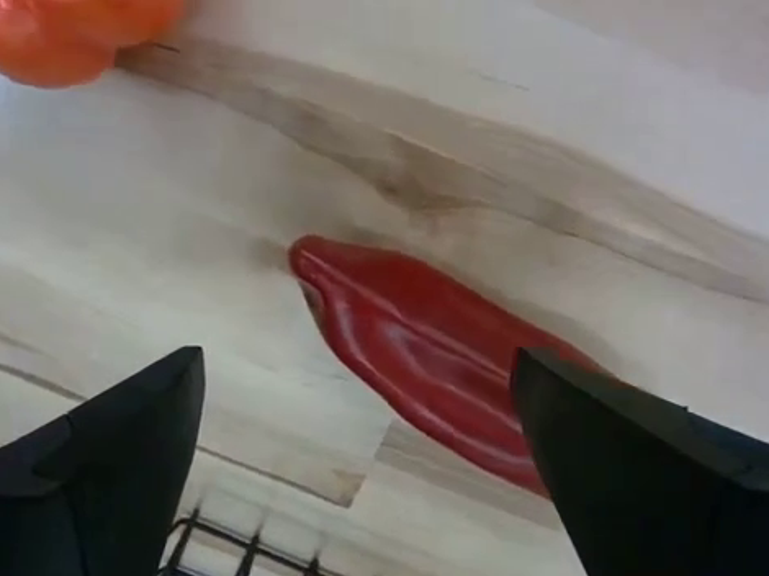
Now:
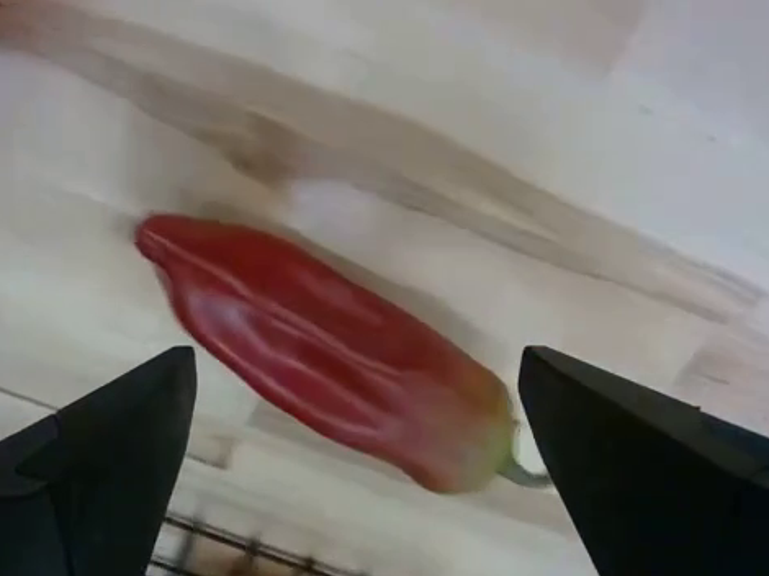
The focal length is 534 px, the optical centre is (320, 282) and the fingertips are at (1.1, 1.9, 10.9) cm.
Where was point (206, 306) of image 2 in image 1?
[360, 330]
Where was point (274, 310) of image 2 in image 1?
[429, 334]
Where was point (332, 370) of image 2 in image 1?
[491, 396]
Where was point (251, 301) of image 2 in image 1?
[406, 326]
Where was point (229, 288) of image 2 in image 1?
[384, 312]
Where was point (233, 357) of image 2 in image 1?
[385, 383]
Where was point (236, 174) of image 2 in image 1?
[379, 199]
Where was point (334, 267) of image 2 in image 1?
[481, 292]
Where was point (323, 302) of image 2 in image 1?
[481, 327]
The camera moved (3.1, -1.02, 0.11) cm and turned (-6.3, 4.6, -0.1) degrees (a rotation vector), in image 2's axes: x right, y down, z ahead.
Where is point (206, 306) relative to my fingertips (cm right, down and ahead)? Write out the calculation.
Match in image 1: (360, 330)
Lens distortion: small
Corrected for the turn = (360, 330) rotated by (6.3, -4.6, 0.1) degrees = (317, 271)
Shift in x = 317 - 206 = 111 px
Pixels from centre = 317 - 320 = -3 px
Depth = (focal length * move right - pixels from centre * move ahead) / shift = (534 * 3.1 - (-3) * 0.11) / 111 = (1655.4 - (-0.33)) / 111 = 1655.73 / 111 = 14.9 cm
Right of the camera = (x - centre x) * depth / focal length = (206 - 320) * 14.9 / 534 = -3.2 cm
Down from the camera = (y - centre y) * depth / focal length = (306 - 282) * 14.9 / 534 = 0.7 cm
Offset = (right, down, depth) - fingertips = (-3.2, 0.7, 14.9) - (1.1, 1.9, 10.9) = (-4.3, -1.2, 4.0) cm
Between the fingers? no
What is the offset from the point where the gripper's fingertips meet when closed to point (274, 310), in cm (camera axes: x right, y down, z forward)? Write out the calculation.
Match in image 1: (429, 334)
Lens distortion: small
Corrected for the turn = (429, 334) rotated by (6.3, -4.6, 0.1) degrees = (384, 275)
Shift in x = 384 - 274 = 110 px
Pixels from centre = 384 - 320 = 64 px
Depth = (focal length * move right - pixels from centre * move ahead) / shift = (534 * 3.1 - 64 * 0.11) / 110 = (1655.4 - 7.04) / 110 = 1648.36 / 110 = 15.0 cm
Right of the camera = (x - centre x) * depth / focal length = (274 - 320) * 15.0 / 534 = -1.3 cm
Down from the camera = (y - centre y) * depth / focal length = (310 - 282) * 15.0 / 534 = 0.8 cm
Offset = (right, down, depth) - fingertips = (-1.3, 0.8, 15.0) - (1.1, 1.9, 10.9) = (-2.4, -1.1, 4.1) cm
Between the fingers? no
